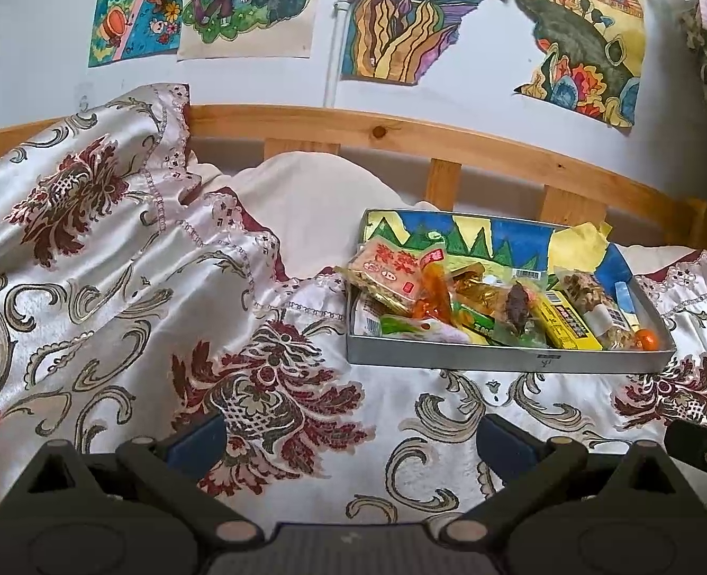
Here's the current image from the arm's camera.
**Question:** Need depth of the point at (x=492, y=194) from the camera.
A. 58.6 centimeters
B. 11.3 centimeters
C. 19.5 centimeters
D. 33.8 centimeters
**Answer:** A

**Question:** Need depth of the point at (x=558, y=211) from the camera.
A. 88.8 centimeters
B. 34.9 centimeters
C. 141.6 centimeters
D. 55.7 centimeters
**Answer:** D

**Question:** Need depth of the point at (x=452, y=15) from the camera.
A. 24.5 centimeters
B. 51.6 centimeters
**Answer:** B

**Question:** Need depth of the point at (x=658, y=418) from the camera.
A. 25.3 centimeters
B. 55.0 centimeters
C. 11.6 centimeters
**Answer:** A

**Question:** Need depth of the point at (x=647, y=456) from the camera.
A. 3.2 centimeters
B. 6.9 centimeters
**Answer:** B

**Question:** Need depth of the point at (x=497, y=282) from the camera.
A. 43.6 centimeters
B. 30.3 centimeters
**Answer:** A

